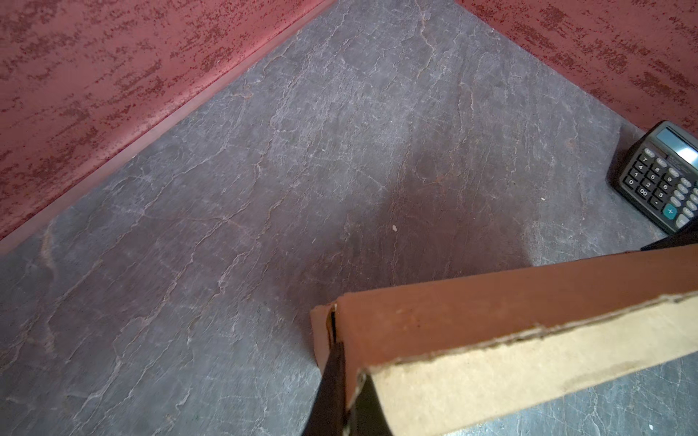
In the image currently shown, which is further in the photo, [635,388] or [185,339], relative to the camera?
[635,388]

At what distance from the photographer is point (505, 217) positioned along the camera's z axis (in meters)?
0.331

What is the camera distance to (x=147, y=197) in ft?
0.856

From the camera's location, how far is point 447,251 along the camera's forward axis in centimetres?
30.0

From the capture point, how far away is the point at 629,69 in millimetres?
450

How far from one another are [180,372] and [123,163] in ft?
0.707

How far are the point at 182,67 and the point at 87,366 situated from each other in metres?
0.298

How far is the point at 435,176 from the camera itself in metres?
0.334

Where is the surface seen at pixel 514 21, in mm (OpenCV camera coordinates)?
(341, -367, 496)

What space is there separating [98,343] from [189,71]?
28.7 centimetres

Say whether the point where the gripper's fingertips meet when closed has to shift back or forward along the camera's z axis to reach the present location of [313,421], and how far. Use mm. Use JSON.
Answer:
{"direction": "back", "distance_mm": 34}

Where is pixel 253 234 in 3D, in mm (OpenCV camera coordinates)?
(-101, 19, 267)

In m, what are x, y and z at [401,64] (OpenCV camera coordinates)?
(0.089, -0.227, 0.393)

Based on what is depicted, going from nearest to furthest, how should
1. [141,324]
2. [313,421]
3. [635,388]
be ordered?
[313,421] → [141,324] → [635,388]

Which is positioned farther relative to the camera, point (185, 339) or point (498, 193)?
point (498, 193)

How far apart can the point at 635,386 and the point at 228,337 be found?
1.495ft

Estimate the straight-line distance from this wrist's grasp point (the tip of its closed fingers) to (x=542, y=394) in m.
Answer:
0.089

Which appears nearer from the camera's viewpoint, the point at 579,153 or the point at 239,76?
the point at 239,76

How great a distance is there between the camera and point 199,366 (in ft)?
0.723

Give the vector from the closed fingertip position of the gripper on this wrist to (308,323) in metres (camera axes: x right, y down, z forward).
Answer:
(-0.037, 0.050, 0.153)

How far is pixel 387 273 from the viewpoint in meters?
0.278

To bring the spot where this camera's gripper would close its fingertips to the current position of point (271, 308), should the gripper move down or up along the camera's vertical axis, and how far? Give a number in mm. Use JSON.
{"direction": "down", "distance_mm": 36}

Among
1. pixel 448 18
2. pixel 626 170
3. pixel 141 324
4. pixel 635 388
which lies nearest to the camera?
pixel 141 324

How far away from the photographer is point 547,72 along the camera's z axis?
45.2 centimetres

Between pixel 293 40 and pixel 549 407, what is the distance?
21.22 inches

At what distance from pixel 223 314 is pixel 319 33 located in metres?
0.392

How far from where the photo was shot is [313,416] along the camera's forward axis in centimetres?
6.2
